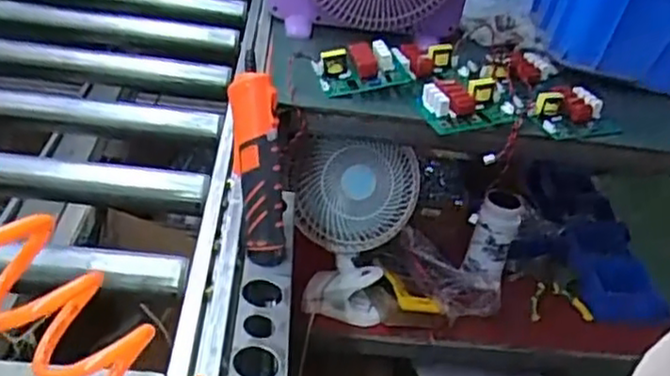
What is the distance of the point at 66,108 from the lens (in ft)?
2.84

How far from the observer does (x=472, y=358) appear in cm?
118.5

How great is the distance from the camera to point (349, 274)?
1.12 meters

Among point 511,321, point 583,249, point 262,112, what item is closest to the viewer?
point 262,112

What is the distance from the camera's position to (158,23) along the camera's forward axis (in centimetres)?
108.2

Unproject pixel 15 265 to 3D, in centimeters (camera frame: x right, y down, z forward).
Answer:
(-16.6, 4.0, 36.1)

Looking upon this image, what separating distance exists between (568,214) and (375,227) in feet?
1.88

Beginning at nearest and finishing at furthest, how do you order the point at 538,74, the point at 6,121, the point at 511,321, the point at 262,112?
the point at 262,112, the point at 6,121, the point at 538,74, the point at 511,321

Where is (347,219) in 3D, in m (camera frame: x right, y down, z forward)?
(0.019, 0.047, 1.043)

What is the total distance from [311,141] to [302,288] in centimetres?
35.9

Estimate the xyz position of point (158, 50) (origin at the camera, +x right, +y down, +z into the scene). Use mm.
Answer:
(-286, -223, 1122)

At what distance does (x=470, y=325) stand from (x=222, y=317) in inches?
25.45

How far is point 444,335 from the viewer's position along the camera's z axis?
114.6cm

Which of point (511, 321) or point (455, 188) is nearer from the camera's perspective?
point (511, 321)

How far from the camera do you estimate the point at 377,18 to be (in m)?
1.02

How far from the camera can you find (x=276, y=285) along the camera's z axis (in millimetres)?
694

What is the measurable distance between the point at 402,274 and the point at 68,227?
528 mm

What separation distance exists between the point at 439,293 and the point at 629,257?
1.521 ft

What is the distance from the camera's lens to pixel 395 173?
1008 millimetres

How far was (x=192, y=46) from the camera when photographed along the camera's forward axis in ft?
3.67

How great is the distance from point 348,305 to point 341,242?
0.12 metres

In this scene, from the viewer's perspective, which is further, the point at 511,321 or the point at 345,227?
the point at 511,321

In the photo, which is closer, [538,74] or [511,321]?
[538,74]
